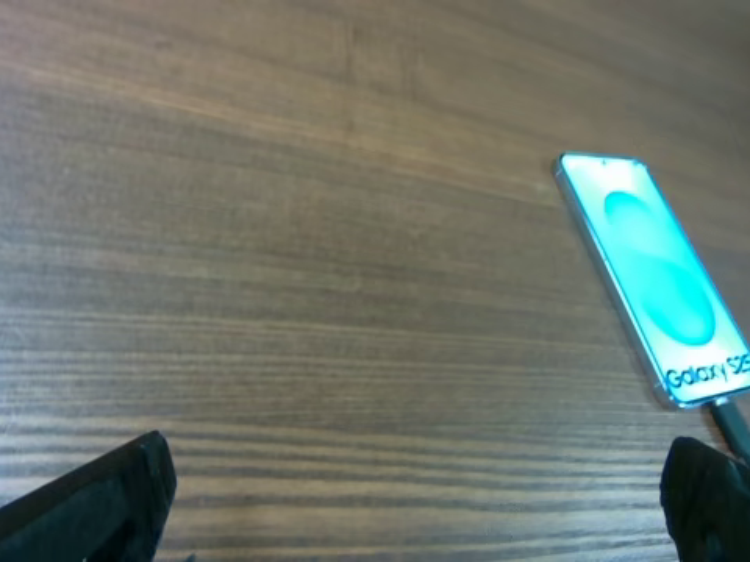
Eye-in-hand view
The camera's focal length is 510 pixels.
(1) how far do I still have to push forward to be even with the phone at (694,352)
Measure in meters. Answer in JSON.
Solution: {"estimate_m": 0.13}
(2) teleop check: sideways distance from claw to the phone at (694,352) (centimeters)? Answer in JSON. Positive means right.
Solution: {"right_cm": 13}
